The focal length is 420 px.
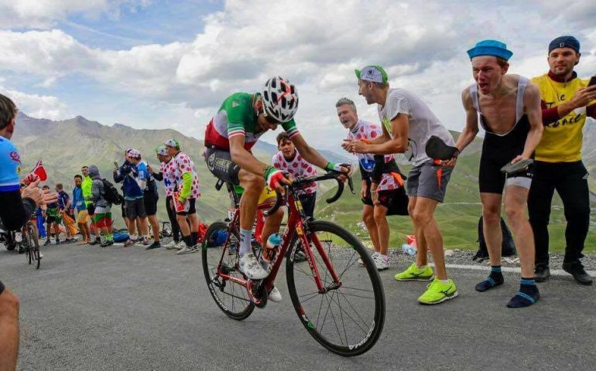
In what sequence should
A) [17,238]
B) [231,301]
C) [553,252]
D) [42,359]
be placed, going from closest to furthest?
[42,359]
[231,301]
[553,252]
[17,238]

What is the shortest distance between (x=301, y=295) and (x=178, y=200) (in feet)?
22.4

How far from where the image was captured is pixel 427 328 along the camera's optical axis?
3869 mm

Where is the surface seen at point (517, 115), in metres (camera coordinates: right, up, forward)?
(2.29, 0.73, 4.34)

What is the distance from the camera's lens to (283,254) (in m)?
3.86

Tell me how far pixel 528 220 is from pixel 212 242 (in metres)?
3.57

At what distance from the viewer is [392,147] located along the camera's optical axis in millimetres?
4852

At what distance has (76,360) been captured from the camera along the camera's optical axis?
3781 millimetres

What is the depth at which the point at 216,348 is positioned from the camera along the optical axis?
12.6 feet

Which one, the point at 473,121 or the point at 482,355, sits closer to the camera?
the point at 482,355

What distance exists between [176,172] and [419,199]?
6876 mm

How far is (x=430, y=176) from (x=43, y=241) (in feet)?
56.8

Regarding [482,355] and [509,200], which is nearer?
[482,355]

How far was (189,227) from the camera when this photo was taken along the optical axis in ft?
33.9

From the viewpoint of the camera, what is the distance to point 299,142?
4.40 m

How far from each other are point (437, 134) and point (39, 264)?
31.3 feet

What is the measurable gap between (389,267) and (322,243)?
10.6 feet

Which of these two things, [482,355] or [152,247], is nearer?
[482,355]

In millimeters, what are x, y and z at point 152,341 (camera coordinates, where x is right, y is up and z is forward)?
(-1441, -1541, 4105)

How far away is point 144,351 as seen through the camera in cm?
387

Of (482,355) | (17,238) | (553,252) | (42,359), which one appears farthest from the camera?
(17,238)

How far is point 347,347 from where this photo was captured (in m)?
3.41

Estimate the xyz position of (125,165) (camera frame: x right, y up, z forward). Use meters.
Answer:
(-4.74, 0.56, 11.38)
